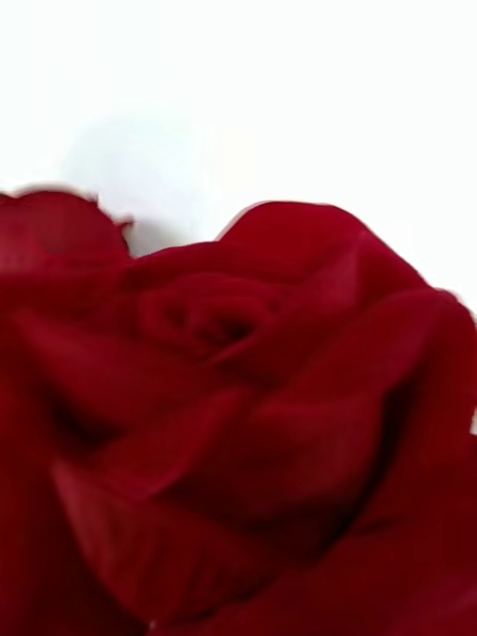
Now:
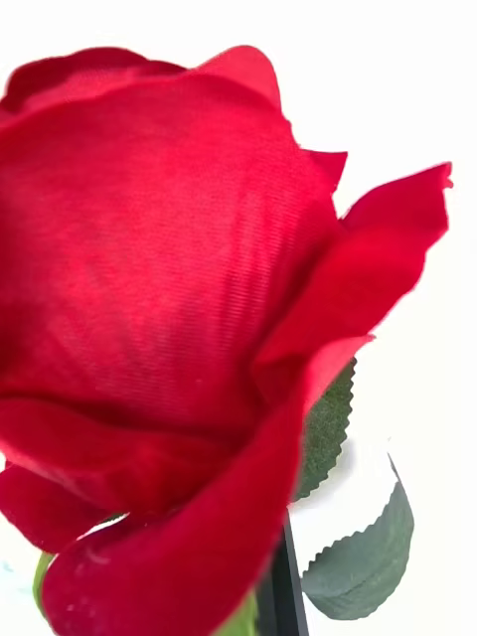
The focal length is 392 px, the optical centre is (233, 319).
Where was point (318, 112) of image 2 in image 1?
[216, 118]
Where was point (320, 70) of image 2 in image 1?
[220, 84]
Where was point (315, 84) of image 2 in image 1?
[216, 96]
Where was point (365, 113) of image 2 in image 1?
[249, 121]
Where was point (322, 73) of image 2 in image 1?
[221, 87]
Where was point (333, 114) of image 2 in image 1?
[226, 120]
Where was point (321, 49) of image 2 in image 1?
[222, 68]
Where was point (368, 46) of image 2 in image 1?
[256, 67]
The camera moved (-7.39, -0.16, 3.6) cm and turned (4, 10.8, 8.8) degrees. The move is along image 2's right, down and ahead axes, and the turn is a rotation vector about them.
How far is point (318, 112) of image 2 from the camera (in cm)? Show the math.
In image 1: (216, 118)
Lens distortion: small
Corrected for the turn = (216, 118) rotated by (-4, -10.8, -8.8) degrees = (114, 156)
Disparity in x = 114 - 318 = -204 px
Pixels from centre = 114 - 233 = -119 px
Depth = (focal length × move right - pixels from centre × move ahead) / disparity = (392 × (-7.39) - (-119) × 3.6) / (-204) = (-2896.88 - (-428.4)) / (-204) = -2468.48 / (-204) = 12.1 cm
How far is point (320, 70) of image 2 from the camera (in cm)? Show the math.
In image 1: (220, 84)
Lens distortion: small
Corrected for the turn = (220, 84) rotated by (-4, -10.8, -8.8) degrees = (113, 123)
Disparity in x = 113 - 320 = -207 px
Pixels from centre = 113 - 233 = -120 px
Depth = (focal length × move right - pixels from centre × move ahead) / disparity = (392 × (-7.39) - (-120) × 3.6) / (-207) = (-2896.88 - (-432)) / (-207) = -2464.88 / (-207) = 11.9 cm
